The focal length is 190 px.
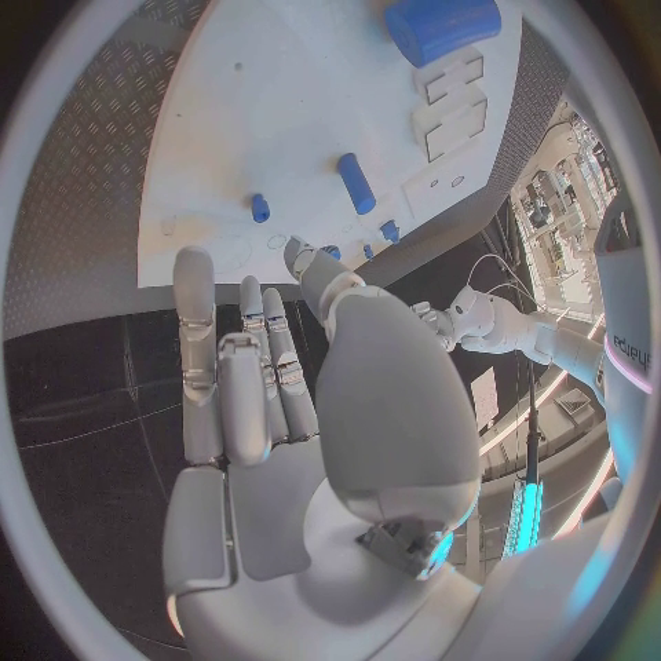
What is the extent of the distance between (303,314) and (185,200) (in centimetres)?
86.9

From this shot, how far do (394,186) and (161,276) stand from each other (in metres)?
0.273

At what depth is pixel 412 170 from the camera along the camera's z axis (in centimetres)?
16.6

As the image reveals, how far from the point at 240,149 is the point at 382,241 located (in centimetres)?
29.2

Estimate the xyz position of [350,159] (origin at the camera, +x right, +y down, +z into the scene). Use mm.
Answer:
(20, -106, 121)

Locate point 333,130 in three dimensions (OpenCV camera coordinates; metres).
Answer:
(0.007, -0.114, 0.104)

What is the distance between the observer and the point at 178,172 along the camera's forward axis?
3.12 inches

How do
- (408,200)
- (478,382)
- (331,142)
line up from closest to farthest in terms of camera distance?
(331,142) → (408,200) → (478,382)

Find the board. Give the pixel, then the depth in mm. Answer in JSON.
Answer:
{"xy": [276, 123], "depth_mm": 86}

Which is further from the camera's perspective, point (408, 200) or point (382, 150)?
point (408, 200)

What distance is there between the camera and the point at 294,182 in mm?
137

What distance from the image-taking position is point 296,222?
0.191 m

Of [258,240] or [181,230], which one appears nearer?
[181,230]

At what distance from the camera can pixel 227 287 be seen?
254mm

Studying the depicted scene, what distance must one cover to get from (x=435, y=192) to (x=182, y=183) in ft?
0.985

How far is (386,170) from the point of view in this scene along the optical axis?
0.521ft

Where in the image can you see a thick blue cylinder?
(439, 26)

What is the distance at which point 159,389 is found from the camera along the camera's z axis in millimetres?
545

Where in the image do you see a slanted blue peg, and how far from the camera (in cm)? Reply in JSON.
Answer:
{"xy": [355, 182], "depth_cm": 11.9}

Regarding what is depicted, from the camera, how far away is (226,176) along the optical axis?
0.103m
